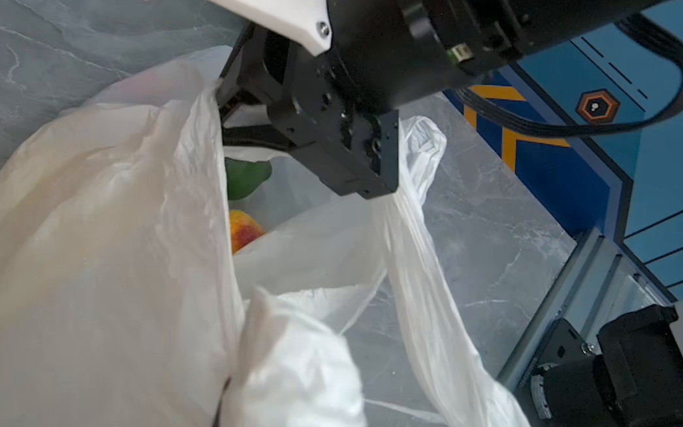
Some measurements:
Question: is the surface at (328, 59) more distant from the lens than the surface at (574, 364)
Answer in JSON.
Answer: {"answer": false}

Question: Under 0.37 meters from the camera, the surface at (655, 164)? Answer in JSON.
Answer: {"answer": false}

Question: The surface at (328, 59) is how far from the surface at (574, 364) (m)? Answer in JSON.
Answer: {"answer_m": 0.397}

